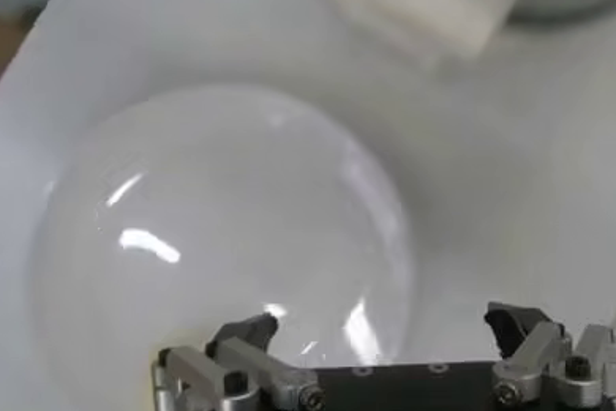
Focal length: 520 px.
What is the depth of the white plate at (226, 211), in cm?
42.7
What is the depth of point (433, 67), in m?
0.482
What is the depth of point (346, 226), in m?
0.460
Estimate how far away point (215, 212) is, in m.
0.442
